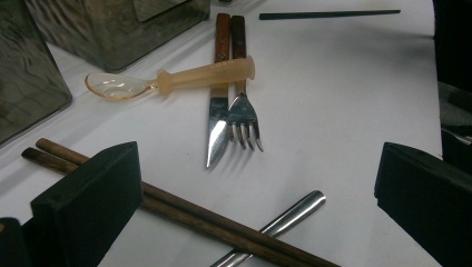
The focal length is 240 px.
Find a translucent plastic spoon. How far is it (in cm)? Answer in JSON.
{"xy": [117, 87], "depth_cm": 19.1}
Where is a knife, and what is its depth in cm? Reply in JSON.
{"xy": [218, 136], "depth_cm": 17.0}
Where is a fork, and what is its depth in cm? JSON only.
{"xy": [243, 120], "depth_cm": 18.3}
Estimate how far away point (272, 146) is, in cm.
17.5
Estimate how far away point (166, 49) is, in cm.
23.6
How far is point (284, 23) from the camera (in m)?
0.307
